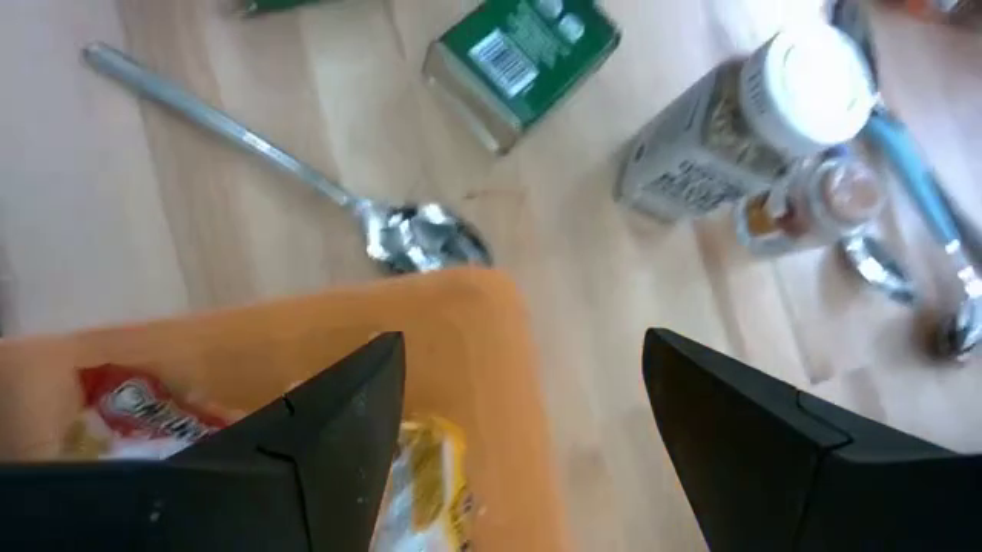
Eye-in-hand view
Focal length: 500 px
Q: Is the food packet at (427, 505) less than 6 centimetres from the gripper's fingertips? Return a boolean.
A: false
Q: side-to-side offset of the spoon at (421, 239) from fingertips
A rough figure will do. Tell me briefly.
A: Something like 4 centimetres left.
Q: How far from the camera would you say the spoon at (421, 239) is? A rough figure will do. Tell me briefly.
A: Estimated at 22 centimetres.
